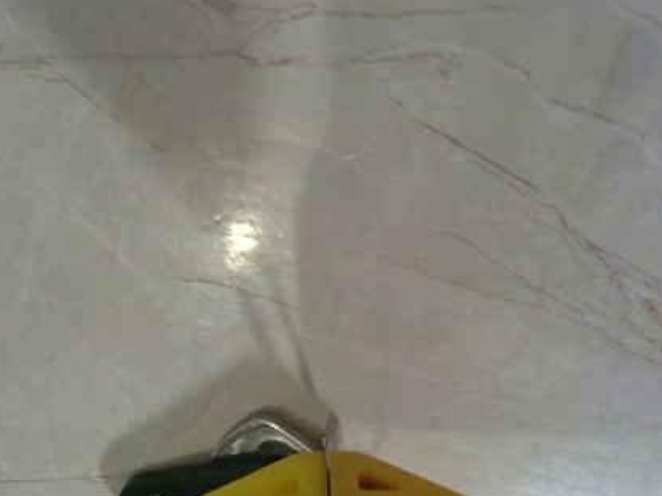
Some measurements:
From the camera, how far is point (340, 399)? (in millimeters) Don't use digits.
One hundred one millimetres

closer one? the black-headed key at (189, 482) / point (565, 227)
Point (565, 227)

How far do you reckon point (340, 399) is from the black-headed key at (189, 482)? (in millimeters) Don't use digits.
Thirty-five millimetres

How far is point (200, 458) located from point (152, 115)? (in millimeters) Don't use digits.
Sixty-four millimetres

Can you measure point (619, 15) to point (337, 326)? (in millimeters) Don't use digits.
Fifty-four millimetres

Please report the distance between the lens and point (337, 326). (in millimeters) Don't use digits.
Ninety-four millimetres

Between point (200, 458) and point (619, 15), which is further from where the shot was taken?
Point (200, 458)

the depth at point (152, 115)? (in millimeters) Don't use digits.
Eighty-three millimetres

